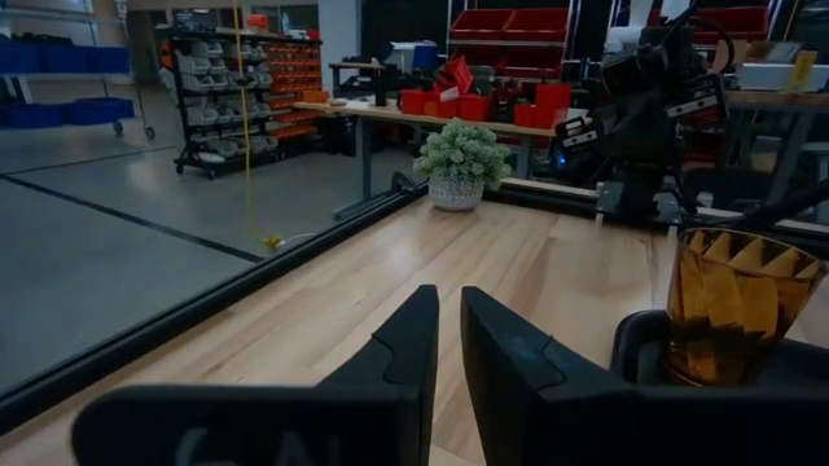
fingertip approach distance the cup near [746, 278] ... 17.3 centimeters.
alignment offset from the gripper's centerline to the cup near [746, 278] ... 22.5 centimeters right and 7.4 centimeters down.
